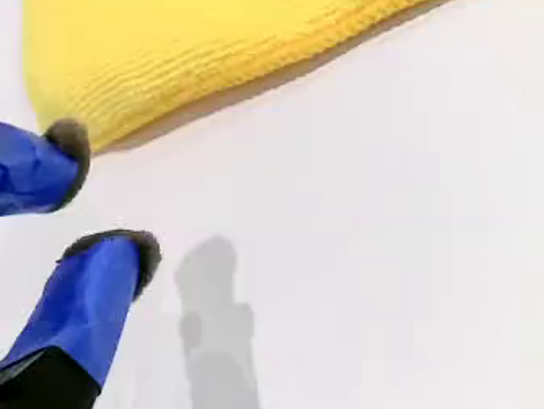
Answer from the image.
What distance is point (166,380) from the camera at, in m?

From the lens, point (166,380) is about 0.187 metres away.

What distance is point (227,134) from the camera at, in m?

From the lens, point (227,134) is about 0.191 metres away.

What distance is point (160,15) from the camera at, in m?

From the lens, point (160,15) is about 0.210 metres away.

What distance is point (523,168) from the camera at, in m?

From the lens, point (523,168) is about 0.140 metres away.

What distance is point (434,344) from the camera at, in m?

From the lens, point (434,344) is about 0.144 metres away.

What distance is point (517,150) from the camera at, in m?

From the lens, point (517,150) is about 0.141 metres away.

